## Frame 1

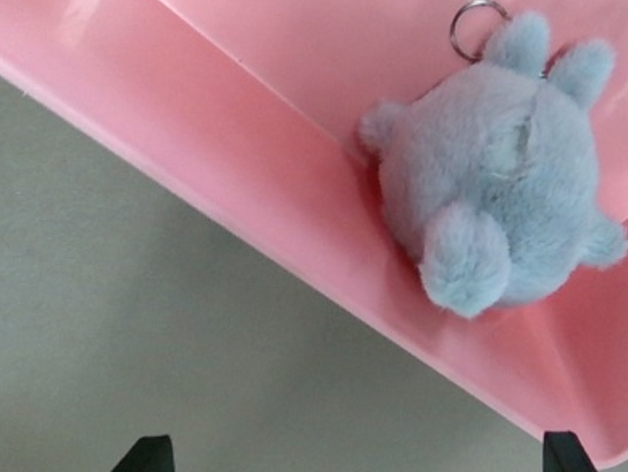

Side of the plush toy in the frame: right.
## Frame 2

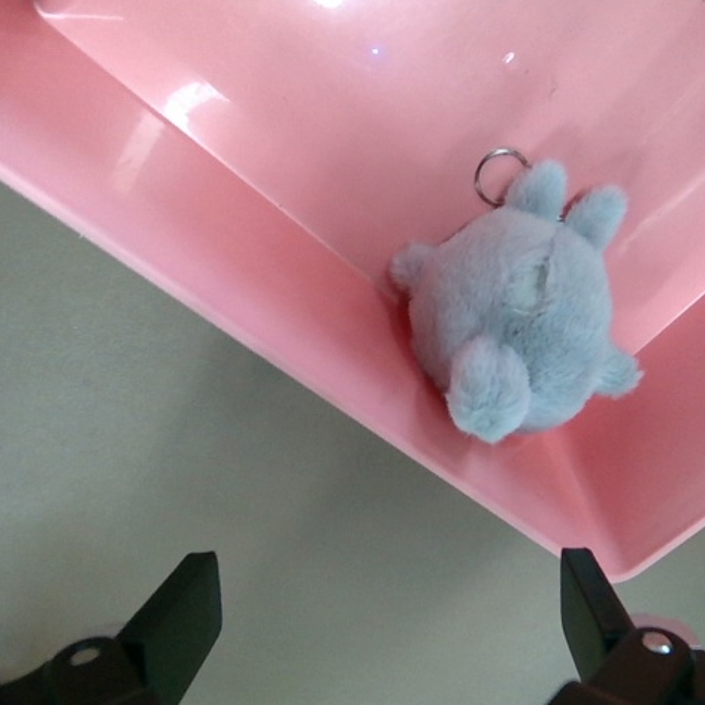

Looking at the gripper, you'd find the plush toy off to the right in this shot.
